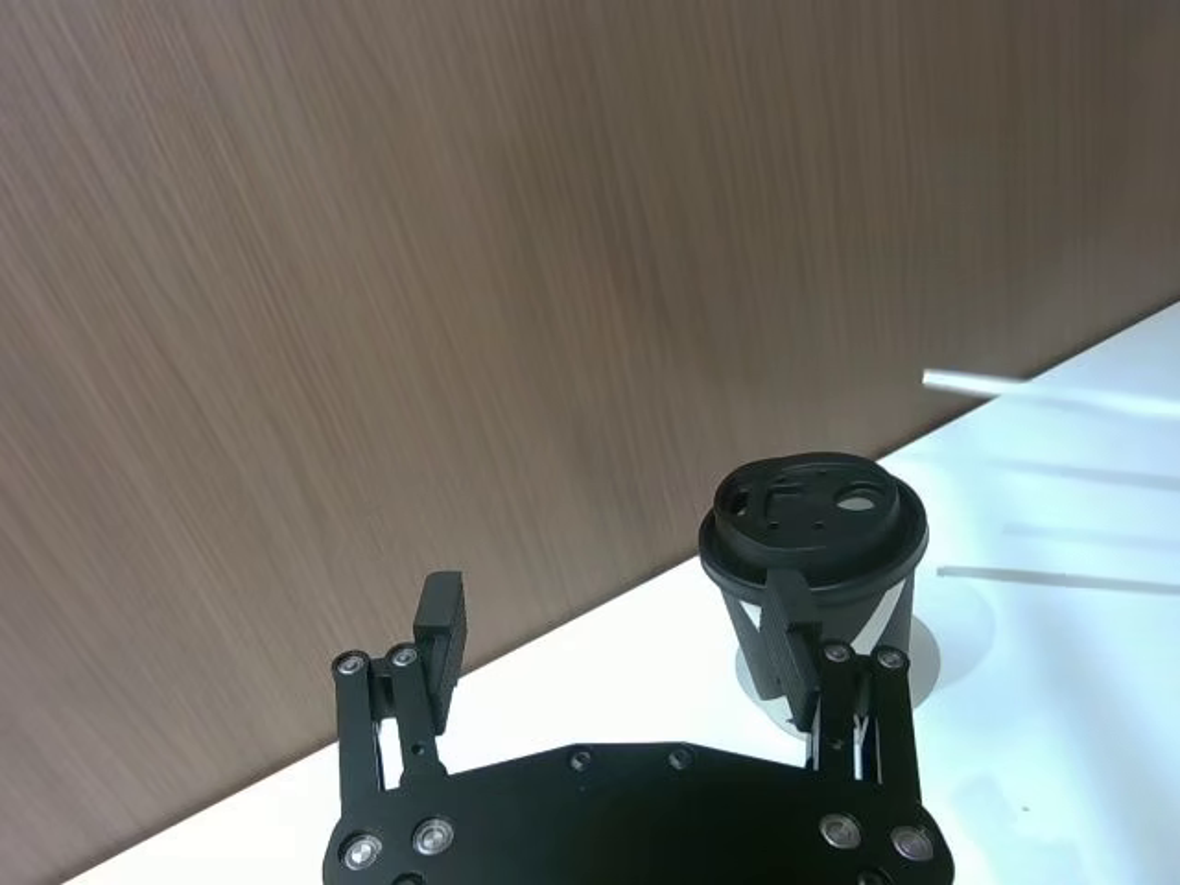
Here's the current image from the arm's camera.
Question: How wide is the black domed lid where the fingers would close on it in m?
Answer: 0.085 m

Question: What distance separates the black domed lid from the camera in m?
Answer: 0.279 m

